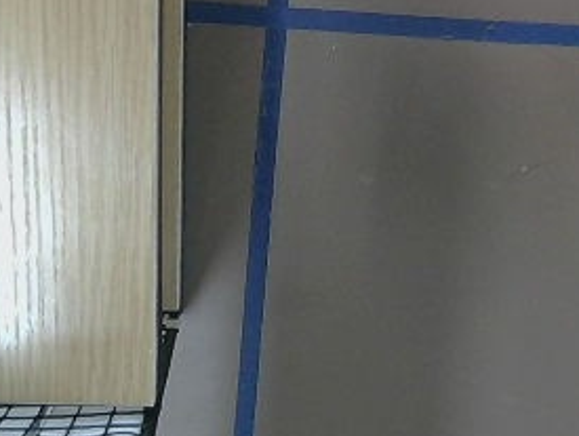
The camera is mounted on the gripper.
Need depth of the spot at (506,5) from the camera. A rough figure will do. Answer: 48 centimetres
What distance is the spot at (272,201) from the camera at? A rough figure will do. Answer: 48 centimetres
Where along the depth axis is the spot at (373,205), counting from the camera? A rough figure will do. Answer: 48 centimetres
What's the range from the camera to the spot at (232,258)? A rough figure will do. Answer: 48 centimetres
camera to the spot at (196,207) distance pls
A rough figure will do. Answer: 47 centimetres
Distance of the spot at (390,110) relative to the spot at (373,205)? A rough figure will do. Answer: 5 centimetres
Is the spot at (276,140) more distant from the camera than 100 centimetres? True or false? Answer: false
Is the spot at (390,110) less than 120 centimetres from the camera? True or false? Answer: true
